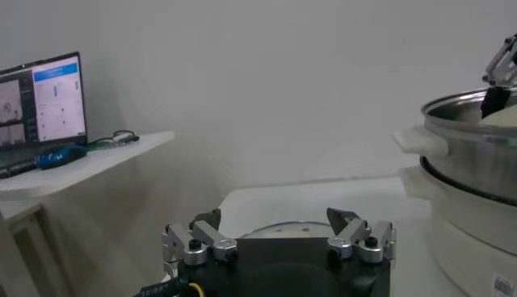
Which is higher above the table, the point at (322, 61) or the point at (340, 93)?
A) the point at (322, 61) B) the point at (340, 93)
A
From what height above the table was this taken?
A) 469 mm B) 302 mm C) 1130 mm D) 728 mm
B
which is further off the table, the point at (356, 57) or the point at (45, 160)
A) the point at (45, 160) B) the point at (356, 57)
B
